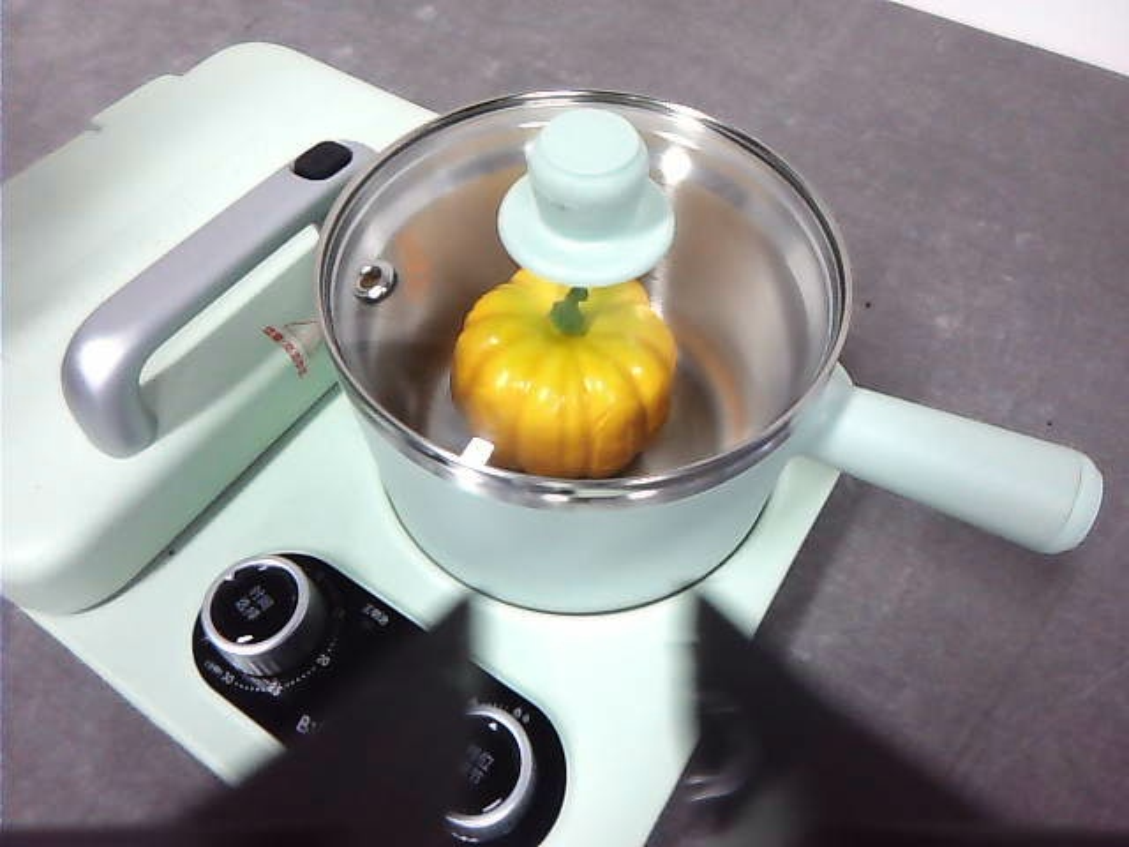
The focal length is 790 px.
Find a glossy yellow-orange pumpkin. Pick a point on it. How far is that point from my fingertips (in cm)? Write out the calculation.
Where the fingertips would meet: pixel (584, 611), depth ≈ 12.3 cm
Glossy yellow-orange pumpkin: pixel (561, 374), depth ≈ 26.4 cm
Ahead = object depth − fingertip depth = 26.4 − 12.3 = 14.1 cm
Right of the fingertips ≈ -0.7 cm
Down from the fingertips ≈ -4.5 cm
Straight-line distance = √(ahead² + right² + down²) = √(14.1² + (-0.7)² + (-4.5)²) = 14.8 cm
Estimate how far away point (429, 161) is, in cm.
26.4
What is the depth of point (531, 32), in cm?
55.9
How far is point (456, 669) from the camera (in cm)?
9.8
